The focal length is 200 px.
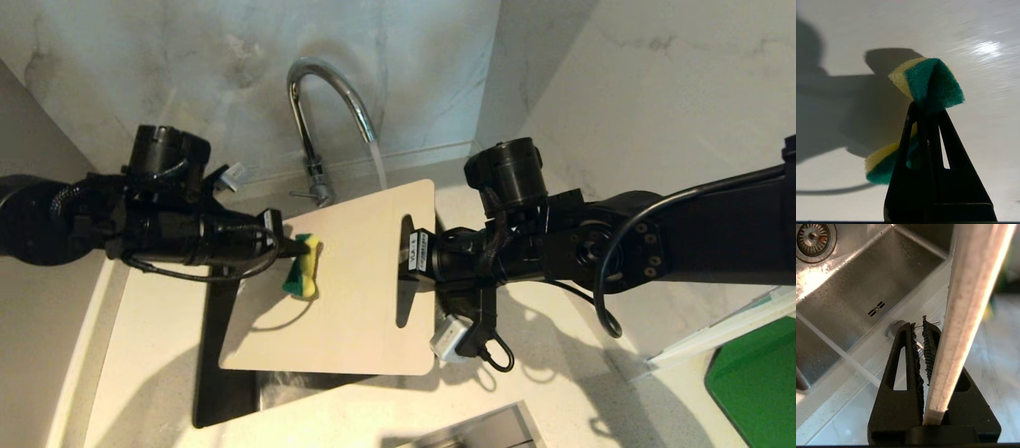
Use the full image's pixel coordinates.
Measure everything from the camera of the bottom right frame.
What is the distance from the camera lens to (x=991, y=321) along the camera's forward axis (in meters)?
0.605

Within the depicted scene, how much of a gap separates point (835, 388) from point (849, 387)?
0.036 meters

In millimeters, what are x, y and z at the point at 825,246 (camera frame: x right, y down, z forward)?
(-206, -220, 481)

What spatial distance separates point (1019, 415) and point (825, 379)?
1.572 ft

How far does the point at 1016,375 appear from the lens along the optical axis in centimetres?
53.9

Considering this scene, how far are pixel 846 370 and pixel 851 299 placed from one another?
0.186m

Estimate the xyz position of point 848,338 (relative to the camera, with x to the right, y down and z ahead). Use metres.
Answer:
(-0.149, 0.007, 0.489)

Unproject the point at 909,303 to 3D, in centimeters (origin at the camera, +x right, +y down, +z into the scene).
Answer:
(0.2, -8.6, 53.7)

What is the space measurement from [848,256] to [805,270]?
127 mm

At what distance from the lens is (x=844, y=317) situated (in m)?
0.507

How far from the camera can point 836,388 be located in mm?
505

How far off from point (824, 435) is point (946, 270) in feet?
1.815

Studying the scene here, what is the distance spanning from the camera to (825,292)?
526 millimetres

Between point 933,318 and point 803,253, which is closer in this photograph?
point 803,253

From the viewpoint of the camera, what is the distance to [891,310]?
516 millimetres

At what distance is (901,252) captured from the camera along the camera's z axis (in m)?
0.575

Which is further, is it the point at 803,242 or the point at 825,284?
the point at 825,284

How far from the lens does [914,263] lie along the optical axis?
0.566 meters

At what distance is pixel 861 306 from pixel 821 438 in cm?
34.6

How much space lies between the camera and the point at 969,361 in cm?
55.6
